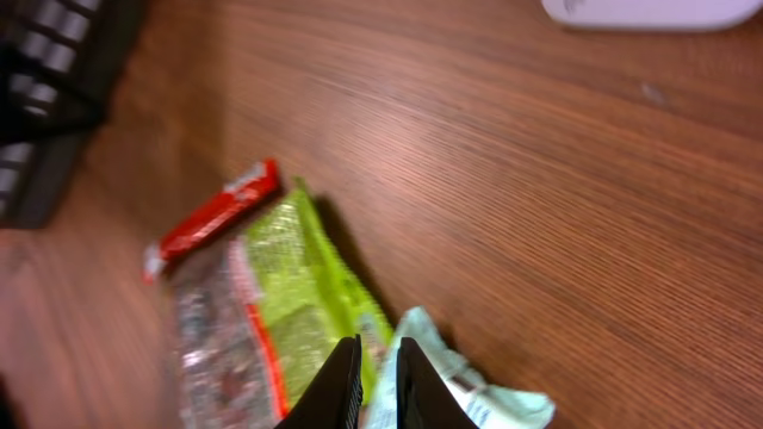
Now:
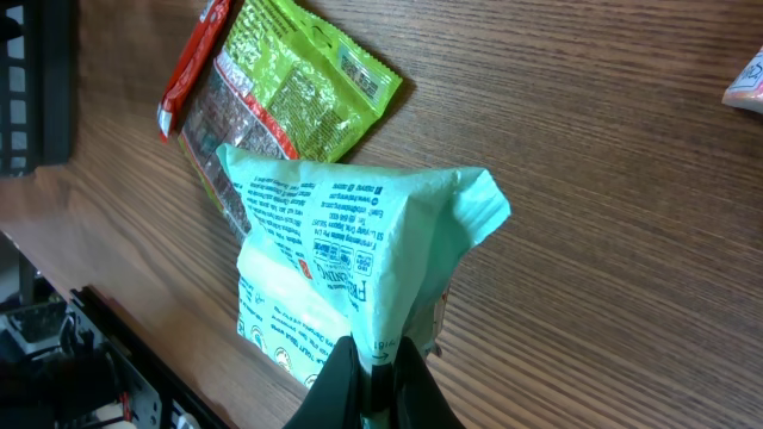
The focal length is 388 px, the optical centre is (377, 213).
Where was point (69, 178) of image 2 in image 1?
[31, 248]
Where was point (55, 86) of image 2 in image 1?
[56, 161]
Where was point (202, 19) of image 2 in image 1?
[228, 189]
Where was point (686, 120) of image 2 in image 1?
out of view
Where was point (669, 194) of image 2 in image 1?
out of view
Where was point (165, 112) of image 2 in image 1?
[159, 258]
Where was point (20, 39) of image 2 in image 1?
[40, 115]
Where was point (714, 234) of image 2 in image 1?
out of view
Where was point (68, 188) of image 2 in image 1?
[23, 258]
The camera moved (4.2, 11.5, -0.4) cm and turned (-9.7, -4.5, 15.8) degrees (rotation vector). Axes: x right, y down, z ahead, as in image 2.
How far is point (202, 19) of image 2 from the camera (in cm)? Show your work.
In image 1: (228, 189)
Lens distortion: small
Corrected for the turn = (228, 189) rotated by (9.7, 4.5, -15.8) degrees = (250, 162)
Disparity in y = 162 - 19 = 143 px
Pixels from centre = 162 - 213 = -51 px
Depth = (focal length · move down - pixels from centre · move ahead) / disparity = (388 · 11.5 - (-51) · (-0.4)) / 143 = (4462 - 20.4) / 143 = 4441.6 / 143 = 31.1 cm
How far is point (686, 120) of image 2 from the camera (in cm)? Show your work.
In image 1: out of view, so can't triangulate
Depth ≈ 15.6 cm
